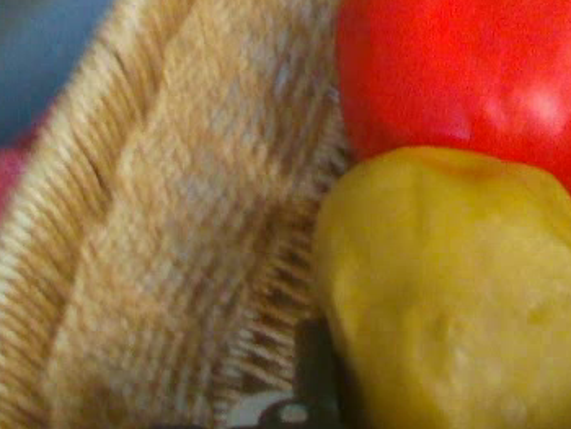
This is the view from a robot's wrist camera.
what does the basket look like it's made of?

It looks like woven natural fibre, something like straw or wicker.

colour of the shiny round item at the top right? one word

Red

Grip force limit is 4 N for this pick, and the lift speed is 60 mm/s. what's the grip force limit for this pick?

The grip force limit is 4 N.

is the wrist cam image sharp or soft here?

It's soft and a bit blurry, with little fine detail.

Which has more distance from the camera: point (248, 291) or the red tomato located at (482, 36)?

point (248, 291)

